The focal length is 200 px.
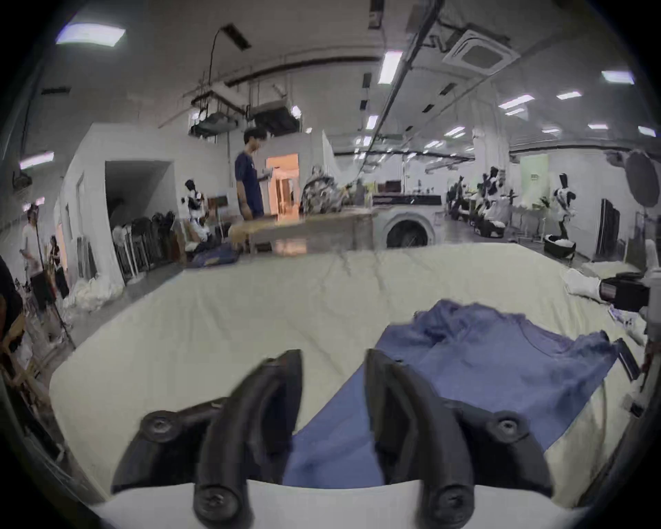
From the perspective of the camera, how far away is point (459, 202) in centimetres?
571.2

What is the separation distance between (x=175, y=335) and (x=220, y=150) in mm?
6777

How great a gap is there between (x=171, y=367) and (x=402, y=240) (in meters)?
1.59

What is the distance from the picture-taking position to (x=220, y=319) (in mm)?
457

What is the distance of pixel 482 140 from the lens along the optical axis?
14.070 ft

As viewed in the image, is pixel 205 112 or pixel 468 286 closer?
pixel 468 286

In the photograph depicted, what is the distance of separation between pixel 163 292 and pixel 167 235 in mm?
4109

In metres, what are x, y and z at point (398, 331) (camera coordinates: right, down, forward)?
(0.144, 0.140, 0.384)

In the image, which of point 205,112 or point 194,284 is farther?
point 205,112

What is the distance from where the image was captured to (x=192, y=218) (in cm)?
304.0

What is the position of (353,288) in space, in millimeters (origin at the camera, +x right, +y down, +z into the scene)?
(70, 74, 600)

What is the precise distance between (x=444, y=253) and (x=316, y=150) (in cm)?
614.6

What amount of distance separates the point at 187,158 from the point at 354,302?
5785 mm

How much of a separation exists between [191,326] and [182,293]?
0.26 meters

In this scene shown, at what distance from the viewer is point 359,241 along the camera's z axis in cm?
151.9

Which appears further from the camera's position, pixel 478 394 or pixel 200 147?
pixel 200 147

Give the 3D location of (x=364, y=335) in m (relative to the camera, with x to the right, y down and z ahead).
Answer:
(0.070, 0.151, 0.395)

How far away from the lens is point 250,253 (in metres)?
1.05

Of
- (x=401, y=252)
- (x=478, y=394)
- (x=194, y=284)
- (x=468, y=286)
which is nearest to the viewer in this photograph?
(x=478, y=394)

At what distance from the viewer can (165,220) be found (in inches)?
128.88

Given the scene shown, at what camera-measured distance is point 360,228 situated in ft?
4.87

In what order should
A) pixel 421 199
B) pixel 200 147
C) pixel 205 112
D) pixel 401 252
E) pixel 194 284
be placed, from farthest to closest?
pixel 200 147, pixel 205 112, pixel 421 199, pixel 401 252, pixel 194 284

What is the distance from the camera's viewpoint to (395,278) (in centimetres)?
64.4
